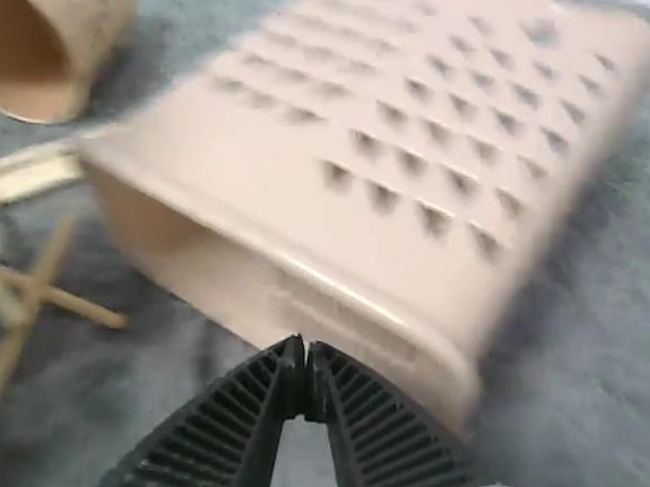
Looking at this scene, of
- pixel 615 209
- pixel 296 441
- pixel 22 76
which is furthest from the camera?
pixel 22 76

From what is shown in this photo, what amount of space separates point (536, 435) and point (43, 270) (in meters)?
0.198

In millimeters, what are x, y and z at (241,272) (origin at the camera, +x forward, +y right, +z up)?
(206, -34, -12)

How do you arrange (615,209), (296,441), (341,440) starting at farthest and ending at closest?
1. (615,209)
2. (296,441)
3. (341,440)

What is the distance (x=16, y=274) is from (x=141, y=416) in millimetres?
86

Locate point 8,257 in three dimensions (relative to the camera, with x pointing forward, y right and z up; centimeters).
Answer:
(22.3, -13.6, -0.6)

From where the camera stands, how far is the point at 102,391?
185mm

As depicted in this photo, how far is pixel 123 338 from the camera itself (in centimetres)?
19.7

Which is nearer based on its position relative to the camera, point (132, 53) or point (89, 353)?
point (89, 353)

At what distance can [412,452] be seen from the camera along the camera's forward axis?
0.088 meters

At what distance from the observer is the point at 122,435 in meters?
0.175

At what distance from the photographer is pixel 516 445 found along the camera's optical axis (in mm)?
162

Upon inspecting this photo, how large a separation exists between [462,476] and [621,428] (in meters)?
0.111

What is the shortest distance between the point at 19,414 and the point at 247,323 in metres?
0.084

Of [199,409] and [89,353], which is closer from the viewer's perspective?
[199,409]

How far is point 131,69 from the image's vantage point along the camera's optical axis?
0.304 meters

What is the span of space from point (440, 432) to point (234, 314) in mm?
117

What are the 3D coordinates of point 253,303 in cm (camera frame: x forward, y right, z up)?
(19.7, -2.7, -2.3)

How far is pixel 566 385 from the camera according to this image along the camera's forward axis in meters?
0.171

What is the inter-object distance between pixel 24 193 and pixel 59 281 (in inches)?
2.18

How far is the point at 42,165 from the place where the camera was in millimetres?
248

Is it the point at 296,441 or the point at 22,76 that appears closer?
the point at 296,441

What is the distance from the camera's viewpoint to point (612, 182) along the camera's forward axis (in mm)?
220
